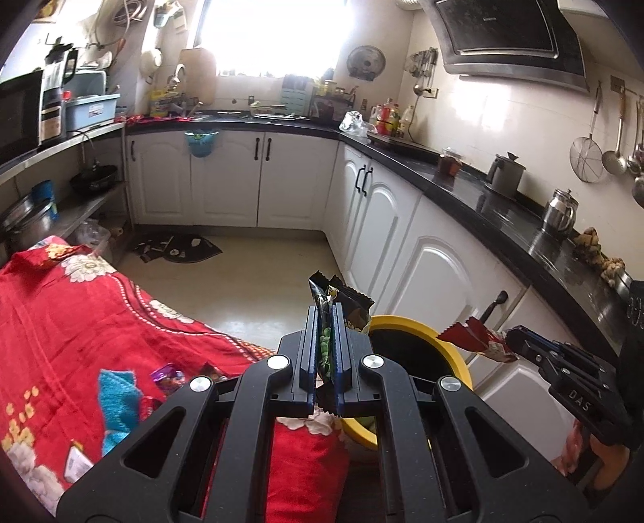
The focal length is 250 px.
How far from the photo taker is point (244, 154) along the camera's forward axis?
121.6 centimetres

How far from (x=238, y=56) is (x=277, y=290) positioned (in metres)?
1.675

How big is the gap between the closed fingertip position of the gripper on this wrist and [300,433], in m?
0.179

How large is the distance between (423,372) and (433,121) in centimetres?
146.6

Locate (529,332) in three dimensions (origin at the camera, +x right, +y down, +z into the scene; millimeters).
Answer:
(175, 64, 147)

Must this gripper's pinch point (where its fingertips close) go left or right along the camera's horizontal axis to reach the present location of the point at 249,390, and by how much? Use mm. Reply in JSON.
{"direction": "left", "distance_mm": 20}

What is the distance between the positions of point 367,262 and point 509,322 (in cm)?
65.0

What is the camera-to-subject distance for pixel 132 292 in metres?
0.314

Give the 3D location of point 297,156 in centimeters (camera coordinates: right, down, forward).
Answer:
(-13.6, -54.8, 128.6)

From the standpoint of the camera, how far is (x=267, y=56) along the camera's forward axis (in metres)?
1.349

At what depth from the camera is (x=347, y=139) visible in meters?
1.098

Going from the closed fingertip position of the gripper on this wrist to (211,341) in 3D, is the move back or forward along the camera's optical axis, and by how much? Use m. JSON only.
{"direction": "forward", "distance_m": 0.160}

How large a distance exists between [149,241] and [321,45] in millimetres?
1855

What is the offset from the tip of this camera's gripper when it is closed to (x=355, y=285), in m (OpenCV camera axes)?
(0.145, 0.092, 0.942)

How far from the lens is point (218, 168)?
4.017 ft

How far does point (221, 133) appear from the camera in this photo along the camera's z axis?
3.669 feet

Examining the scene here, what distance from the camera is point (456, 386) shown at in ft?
0.200

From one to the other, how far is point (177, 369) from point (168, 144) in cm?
129.6

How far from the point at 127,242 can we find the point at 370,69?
2.058m

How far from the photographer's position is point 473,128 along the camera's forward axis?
98.1 centimetres

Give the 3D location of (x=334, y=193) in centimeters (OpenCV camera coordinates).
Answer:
(7.0, -35.8, 137.9)

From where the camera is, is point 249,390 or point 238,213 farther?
point 238,213

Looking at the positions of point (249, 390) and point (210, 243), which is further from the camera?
point (210, 243)

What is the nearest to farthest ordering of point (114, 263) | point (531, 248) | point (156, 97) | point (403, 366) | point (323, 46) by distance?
point (531, 248), point (403, 366), point (114, 263), point (156, 97), point (323, 46)

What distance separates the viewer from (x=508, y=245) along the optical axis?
1.075ft

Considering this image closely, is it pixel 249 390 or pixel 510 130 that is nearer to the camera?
pixel 249 390

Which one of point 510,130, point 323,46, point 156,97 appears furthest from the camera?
point 323,46
